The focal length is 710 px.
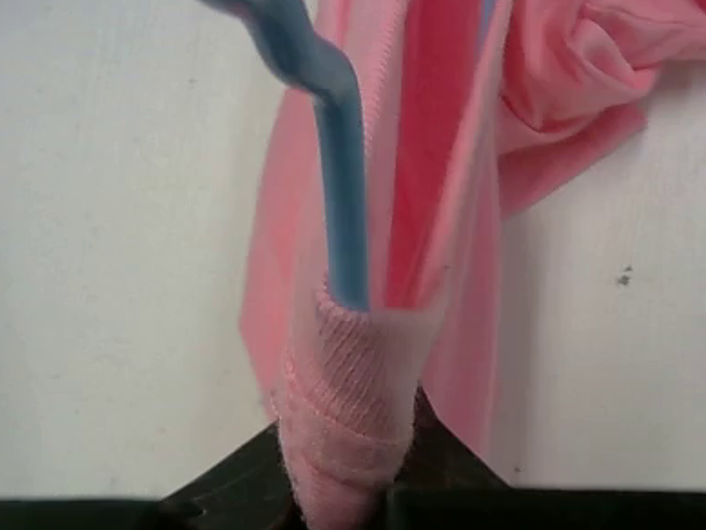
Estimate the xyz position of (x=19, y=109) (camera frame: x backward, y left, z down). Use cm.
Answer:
(-38.4, 17.4, -8.1)

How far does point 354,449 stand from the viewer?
0.085m

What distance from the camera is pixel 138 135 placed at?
14.44 inches

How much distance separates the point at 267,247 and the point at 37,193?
0.129m

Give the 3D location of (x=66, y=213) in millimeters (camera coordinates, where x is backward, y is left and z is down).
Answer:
(-372, 146, -26)

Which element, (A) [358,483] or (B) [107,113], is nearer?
(A) [358,483]

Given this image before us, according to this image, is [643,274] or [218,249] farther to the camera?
[218,249]

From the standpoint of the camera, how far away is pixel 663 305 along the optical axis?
0.997 ft

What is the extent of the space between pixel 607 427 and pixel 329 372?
254mm

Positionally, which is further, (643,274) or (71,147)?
(71,147)

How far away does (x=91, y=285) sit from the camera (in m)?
0.365

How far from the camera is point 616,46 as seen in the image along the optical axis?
0.288m

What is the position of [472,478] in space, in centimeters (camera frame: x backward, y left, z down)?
(-8.4, -1.4, 2.6)

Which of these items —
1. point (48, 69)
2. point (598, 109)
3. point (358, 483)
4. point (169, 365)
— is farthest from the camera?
point (48, 69)

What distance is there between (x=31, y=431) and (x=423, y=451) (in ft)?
1.069

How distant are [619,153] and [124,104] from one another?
24.3 cm

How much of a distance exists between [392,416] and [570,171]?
9.98 inches

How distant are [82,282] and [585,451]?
0.841 ft

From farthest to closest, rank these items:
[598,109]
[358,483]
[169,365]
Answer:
1. [169,365]
2. [598,109]
3. [358,483]

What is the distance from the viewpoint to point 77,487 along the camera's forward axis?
356 mm

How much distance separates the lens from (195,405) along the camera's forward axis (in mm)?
346

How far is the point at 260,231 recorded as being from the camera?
0.346 metres

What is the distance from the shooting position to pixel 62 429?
361 millimetres
